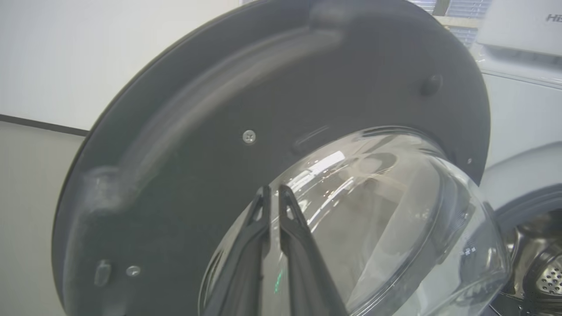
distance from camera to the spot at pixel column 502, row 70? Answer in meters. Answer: 0.276 m
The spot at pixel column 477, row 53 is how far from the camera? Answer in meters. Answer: 0.289 m
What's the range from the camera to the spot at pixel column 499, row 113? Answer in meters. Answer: 0.284 m
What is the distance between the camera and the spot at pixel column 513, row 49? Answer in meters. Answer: 0.266 m
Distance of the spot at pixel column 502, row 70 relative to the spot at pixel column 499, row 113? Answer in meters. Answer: 0.058 m
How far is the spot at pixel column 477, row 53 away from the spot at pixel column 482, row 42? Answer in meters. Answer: 0.014 m
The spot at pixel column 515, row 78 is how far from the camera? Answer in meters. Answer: 0.269 m
